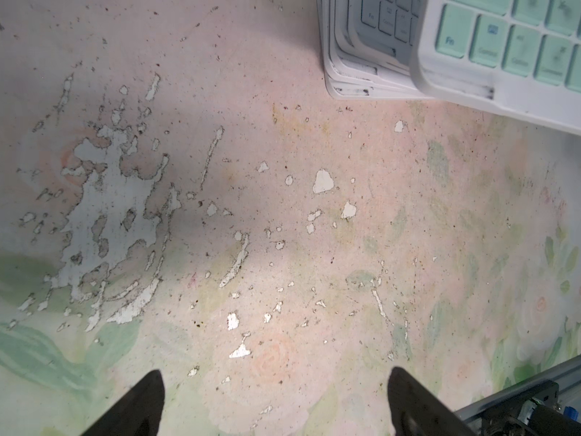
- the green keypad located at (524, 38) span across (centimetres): 1.5
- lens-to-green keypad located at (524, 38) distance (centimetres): 10.7
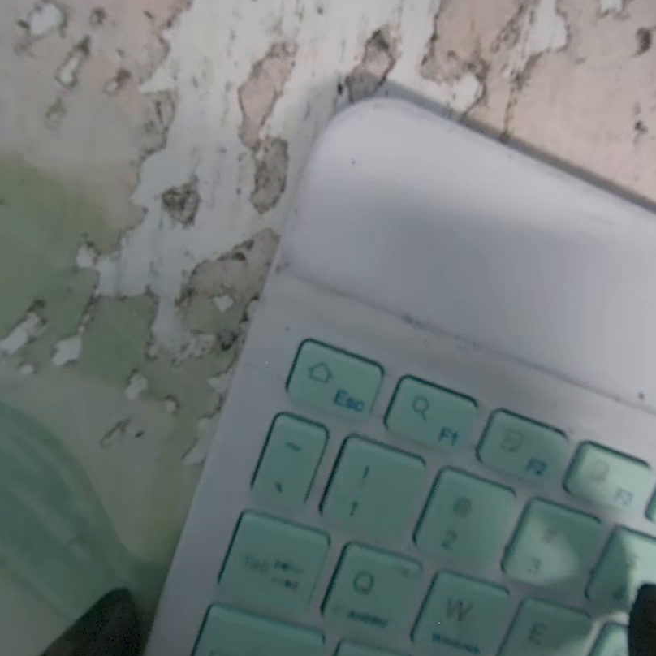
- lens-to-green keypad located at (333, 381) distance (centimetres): 8.4
